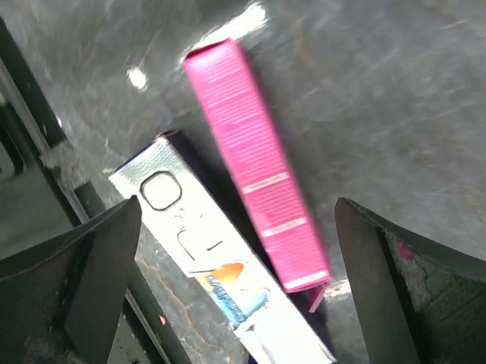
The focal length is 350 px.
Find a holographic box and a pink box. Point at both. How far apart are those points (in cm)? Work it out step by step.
Holographic box: at (217, 273), depth ≈ 22.2 cm
Pink box: at (256, 166), depth ≈ 20.5 cm
Gap across the image ≈ 7.3 cm
Depth gap = 22.2 − 20.5 = 1.7 cm
Total distance = √(gap across the image² + depth gap²) = √(7.3² + 1.7²) = 7.5 cm
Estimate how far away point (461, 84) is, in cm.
21.7
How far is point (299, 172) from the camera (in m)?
0.242
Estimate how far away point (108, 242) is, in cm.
11.3
